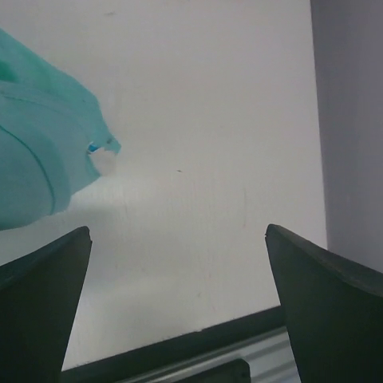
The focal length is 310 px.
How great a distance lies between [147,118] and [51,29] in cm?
12.0

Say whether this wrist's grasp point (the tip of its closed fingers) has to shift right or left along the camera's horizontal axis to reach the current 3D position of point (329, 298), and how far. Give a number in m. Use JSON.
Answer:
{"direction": "right", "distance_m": 0.046}

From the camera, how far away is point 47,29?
0.283m

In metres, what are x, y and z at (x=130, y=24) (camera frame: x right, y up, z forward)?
(-0.063, 0.172, 0.319)

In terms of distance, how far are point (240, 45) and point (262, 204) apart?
0.649 ft

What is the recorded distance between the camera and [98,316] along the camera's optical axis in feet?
0.987

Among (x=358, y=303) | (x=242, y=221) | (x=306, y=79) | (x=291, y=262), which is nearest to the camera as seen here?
(x=358, y=303)

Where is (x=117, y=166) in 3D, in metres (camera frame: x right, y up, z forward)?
(-0.075, 0.025, 0.311)

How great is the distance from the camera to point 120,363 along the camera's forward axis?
0.309m

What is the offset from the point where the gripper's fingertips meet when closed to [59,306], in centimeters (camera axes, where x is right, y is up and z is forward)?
(-4.1, -2.2, -4.0)

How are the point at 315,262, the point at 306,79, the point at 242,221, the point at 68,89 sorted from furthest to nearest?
the point at 306,79 > the point at 242,221 > the point at 68,89 > the point at 315,262

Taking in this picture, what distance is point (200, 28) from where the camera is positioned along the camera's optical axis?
35.7 cm

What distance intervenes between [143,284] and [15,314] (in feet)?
0.821

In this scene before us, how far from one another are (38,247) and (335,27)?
1.596 ft

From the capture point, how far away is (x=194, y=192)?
0.350m

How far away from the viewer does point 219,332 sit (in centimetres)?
36.4

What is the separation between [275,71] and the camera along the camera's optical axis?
40.7 centimetres

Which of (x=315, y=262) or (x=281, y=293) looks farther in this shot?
(x=281, y=293)

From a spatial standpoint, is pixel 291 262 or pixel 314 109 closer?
pixel 291 262

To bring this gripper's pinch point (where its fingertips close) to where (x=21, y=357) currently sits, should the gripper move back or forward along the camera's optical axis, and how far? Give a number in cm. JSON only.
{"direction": "back", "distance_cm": 6.5}

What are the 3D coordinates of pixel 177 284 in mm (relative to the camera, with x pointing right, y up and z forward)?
(-15, -102, 340)

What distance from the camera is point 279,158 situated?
0.408 metres

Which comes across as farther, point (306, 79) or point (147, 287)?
point (306, 79)

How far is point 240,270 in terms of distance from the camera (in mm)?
377

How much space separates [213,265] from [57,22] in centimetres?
29.6

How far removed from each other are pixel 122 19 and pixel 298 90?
0.245 metres

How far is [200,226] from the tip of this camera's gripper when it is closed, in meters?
0.205
